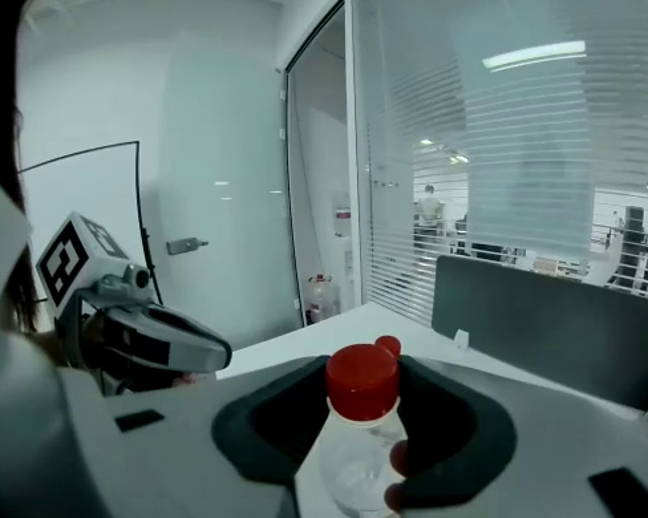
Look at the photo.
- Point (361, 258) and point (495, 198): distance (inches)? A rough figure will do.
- approximately 22 inches
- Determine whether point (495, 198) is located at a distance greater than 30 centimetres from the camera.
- yep
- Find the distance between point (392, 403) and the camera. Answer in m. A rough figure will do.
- approximately 0.08 metres
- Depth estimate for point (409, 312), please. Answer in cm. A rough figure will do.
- approximately 65 centimetres
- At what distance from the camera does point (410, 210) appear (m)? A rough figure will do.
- approximately 0.62 metres
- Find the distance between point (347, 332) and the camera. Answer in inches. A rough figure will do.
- approximately 24 inches
